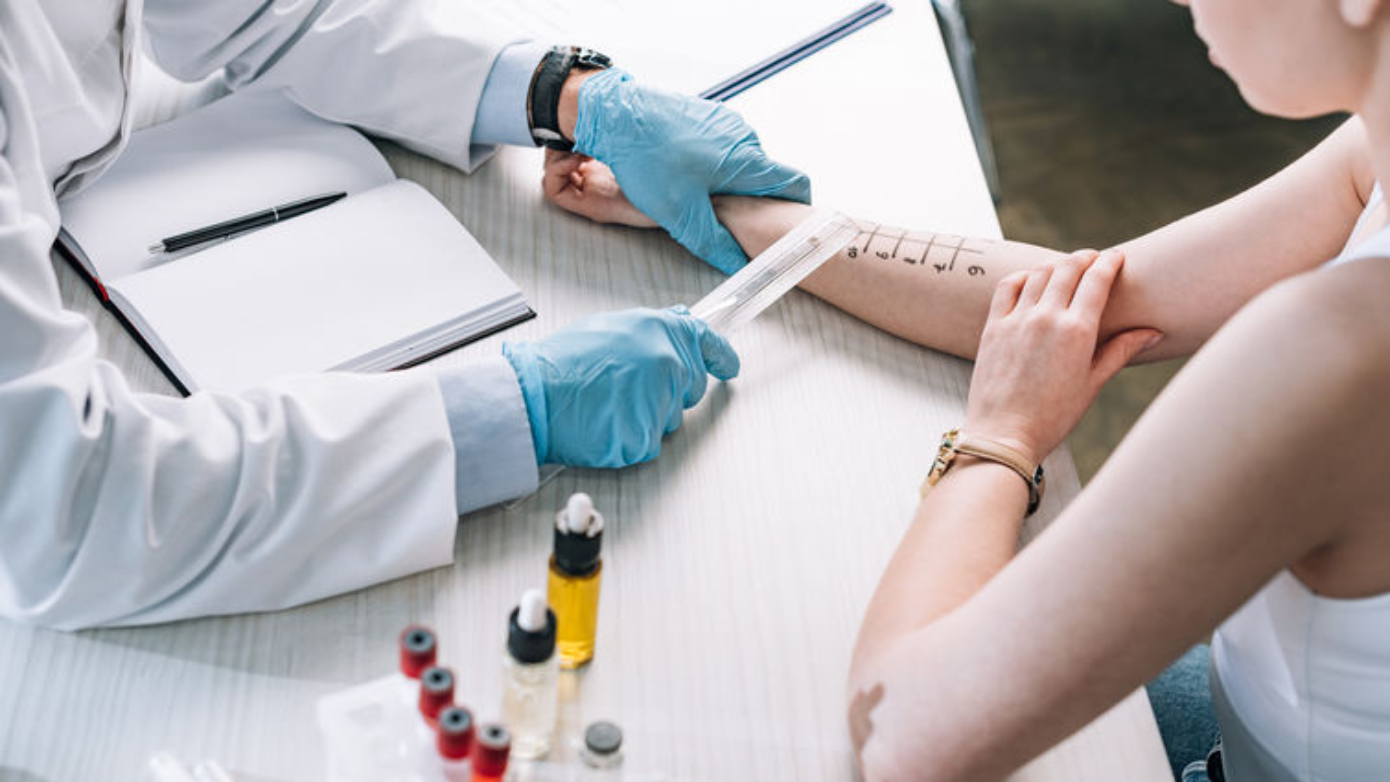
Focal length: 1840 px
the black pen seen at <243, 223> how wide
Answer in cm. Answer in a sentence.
Width-wise, the black pen seen at <243, 223> comes in at 1.0 centimetres.

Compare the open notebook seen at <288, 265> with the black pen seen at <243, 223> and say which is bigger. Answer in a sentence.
Comparing the open notebook seen at <288, 265> with the black pen seen at <243, 223> by longest dimension, the larger is the open notebook.

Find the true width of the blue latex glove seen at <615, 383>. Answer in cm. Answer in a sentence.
The blue latex glove seen at <615, 383> is approximately 8.9 centimetres in width.

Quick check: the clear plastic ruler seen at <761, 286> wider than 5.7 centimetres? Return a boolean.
False

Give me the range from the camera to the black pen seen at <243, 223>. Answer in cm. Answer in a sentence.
The distance from the camera to the black pen seen at <243, 223> is 115.7 centimetres.

